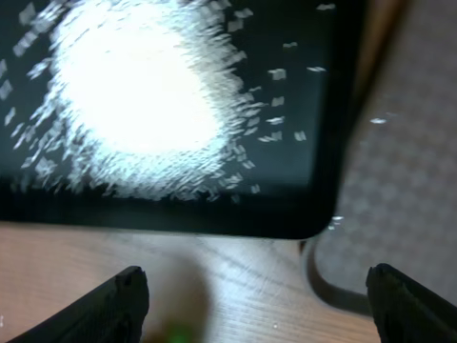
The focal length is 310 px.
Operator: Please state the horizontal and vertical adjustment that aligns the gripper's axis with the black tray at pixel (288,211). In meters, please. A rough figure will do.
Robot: Right by 0.03 m, down by 0.06 m
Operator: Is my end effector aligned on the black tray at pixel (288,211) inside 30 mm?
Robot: No
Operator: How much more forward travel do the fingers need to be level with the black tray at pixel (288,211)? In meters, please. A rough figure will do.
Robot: ~0.13 m
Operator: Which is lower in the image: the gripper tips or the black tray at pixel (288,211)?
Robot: The gripper tips
